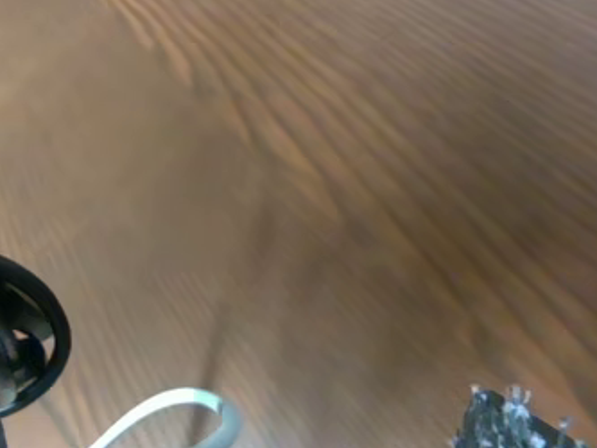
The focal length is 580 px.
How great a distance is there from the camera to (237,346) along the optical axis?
294 mm

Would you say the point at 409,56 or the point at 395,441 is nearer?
the point at 395,441

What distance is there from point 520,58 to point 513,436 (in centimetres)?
28.7

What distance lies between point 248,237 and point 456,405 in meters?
0.138

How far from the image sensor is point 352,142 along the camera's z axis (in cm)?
33.6

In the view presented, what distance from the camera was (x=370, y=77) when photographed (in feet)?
1.172

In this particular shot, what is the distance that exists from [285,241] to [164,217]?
84 millimetres

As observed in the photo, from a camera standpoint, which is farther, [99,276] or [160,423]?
[99,276]

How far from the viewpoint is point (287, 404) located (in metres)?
0.272

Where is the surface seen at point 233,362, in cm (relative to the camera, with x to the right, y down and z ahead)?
(-3.3, 7.0, 29.0)

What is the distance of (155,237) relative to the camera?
34.6 centimetres

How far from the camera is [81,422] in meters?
0.298

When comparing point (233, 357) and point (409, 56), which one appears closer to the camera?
point (233, 357)

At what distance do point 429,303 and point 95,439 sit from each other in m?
0.183

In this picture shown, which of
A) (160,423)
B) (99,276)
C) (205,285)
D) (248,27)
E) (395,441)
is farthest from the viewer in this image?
(248,27)

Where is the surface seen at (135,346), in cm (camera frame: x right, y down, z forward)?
(-9.1, 6.8, 31.2)

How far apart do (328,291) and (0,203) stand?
0.264 m

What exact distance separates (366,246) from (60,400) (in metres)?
0.189

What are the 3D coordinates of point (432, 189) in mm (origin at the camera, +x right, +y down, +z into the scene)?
(66, -17, 308)

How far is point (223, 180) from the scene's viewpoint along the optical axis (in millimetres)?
351

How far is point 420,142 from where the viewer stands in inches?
12.74

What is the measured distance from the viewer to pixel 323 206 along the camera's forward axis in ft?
1.052

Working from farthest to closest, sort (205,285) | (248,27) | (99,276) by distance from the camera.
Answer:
(248,27) → (99,276) → (205,285)
